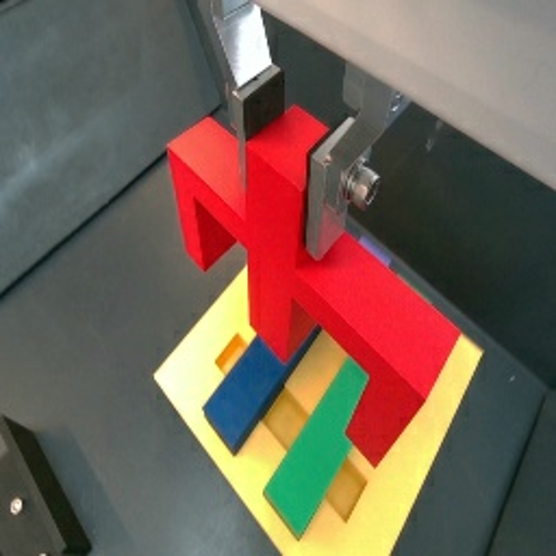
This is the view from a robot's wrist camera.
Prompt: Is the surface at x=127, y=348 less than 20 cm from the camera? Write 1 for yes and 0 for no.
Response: 0

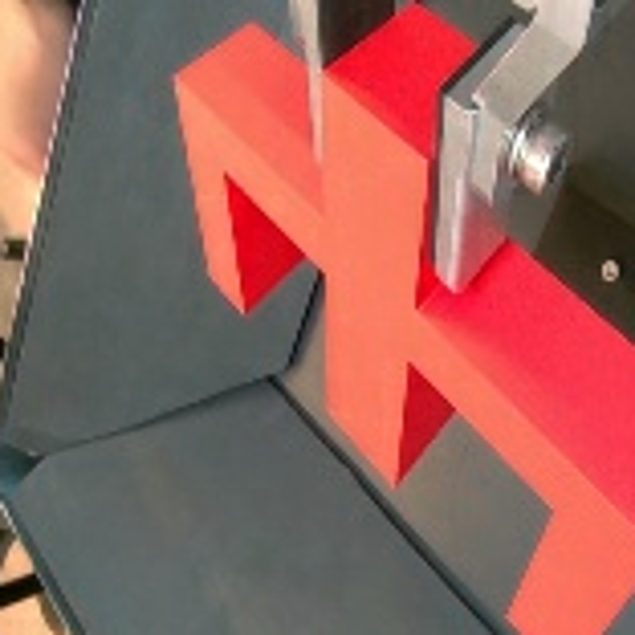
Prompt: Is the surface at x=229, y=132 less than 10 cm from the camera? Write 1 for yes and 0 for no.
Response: 0

